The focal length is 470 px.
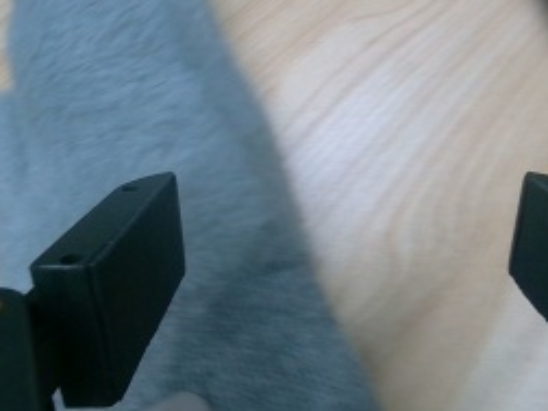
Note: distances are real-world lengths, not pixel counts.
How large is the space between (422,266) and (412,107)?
58 millimetres

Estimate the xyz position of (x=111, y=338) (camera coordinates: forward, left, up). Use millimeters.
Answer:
(79, 26, -22)

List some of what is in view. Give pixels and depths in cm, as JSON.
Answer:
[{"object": "mitten", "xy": [233, 264], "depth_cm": 15.4}]

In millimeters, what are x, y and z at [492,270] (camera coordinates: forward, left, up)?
(138, -67, -20)

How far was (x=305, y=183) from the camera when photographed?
0.160 m

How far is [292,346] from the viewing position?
0.141m

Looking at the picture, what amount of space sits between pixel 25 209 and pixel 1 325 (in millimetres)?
117

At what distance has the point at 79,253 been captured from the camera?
0.255 feet

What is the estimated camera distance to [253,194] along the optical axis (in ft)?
0.533

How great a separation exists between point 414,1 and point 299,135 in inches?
2.91

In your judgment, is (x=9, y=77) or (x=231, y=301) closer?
(x=231, y=301)

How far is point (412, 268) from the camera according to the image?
0.470 ft

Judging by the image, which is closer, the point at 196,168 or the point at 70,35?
the point at 196,168

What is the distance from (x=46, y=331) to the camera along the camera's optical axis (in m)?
0.076

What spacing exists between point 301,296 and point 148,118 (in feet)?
0.292

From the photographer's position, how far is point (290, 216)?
6.18 inches

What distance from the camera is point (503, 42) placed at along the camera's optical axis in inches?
6.61

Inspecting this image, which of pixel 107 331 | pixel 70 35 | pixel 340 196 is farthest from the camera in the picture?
pixel 70 35
